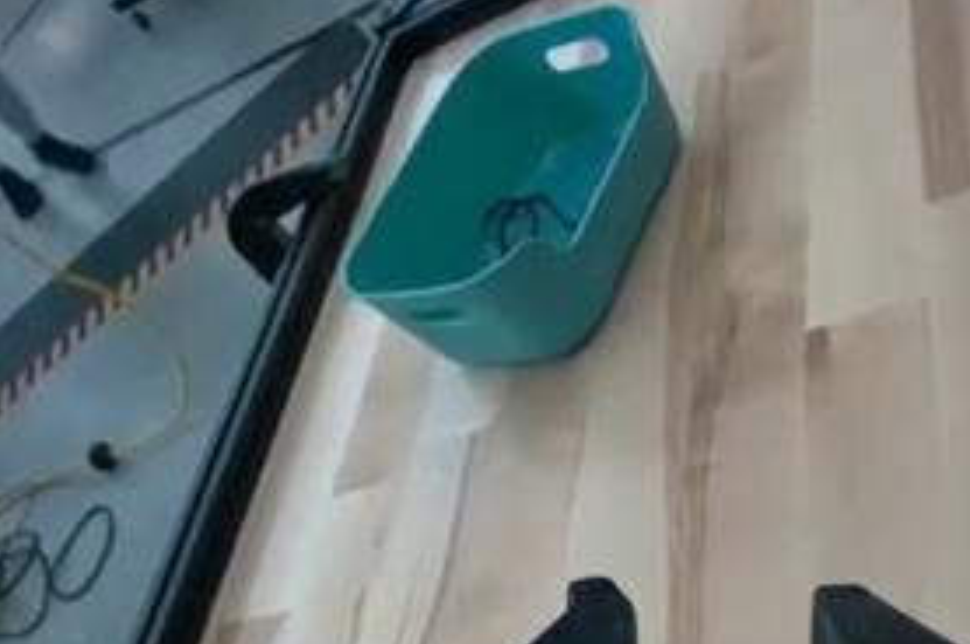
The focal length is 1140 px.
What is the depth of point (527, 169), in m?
0.54
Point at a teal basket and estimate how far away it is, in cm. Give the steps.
Position in the image: (477, 208)
Opposite edges: (437, 350), (632, 26)
Size in pixels = √((632 − 437)² + (350 − 26)²) = 378 px
Real size ≈ 16.0 cm
Distance = focal length × real size / size in pixels = 1140 × 16.0 / 378 = 48.3 cm
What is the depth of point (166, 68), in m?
3.99
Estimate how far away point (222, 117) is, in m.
3.41
